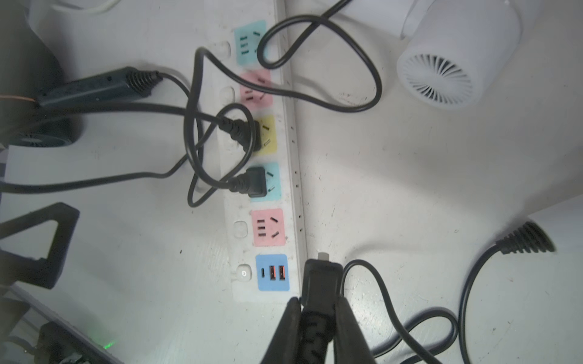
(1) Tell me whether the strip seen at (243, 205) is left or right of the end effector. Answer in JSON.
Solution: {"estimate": "left"}
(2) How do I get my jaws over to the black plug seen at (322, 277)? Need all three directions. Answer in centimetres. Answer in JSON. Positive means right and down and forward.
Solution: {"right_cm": 0.5, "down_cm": -1.2, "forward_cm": 0.5}
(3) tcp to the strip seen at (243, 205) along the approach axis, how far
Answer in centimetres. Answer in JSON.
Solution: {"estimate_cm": 11.7}
